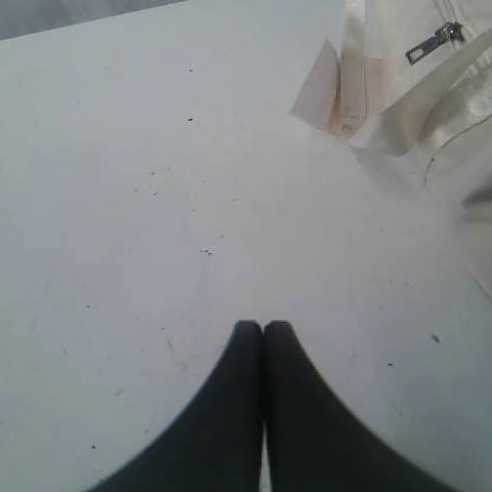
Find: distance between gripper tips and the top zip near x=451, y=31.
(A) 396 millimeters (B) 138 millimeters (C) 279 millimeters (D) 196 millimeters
(C) 279 millimeters
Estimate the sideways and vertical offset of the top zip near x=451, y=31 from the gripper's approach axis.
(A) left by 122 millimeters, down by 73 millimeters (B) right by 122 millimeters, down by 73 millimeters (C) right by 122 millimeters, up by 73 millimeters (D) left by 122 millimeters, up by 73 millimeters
(C) right by 122 millimeters, up by 73 millimeters
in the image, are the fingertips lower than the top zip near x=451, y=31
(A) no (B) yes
(B) yes
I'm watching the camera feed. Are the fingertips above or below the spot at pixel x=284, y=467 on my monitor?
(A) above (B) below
(A) above
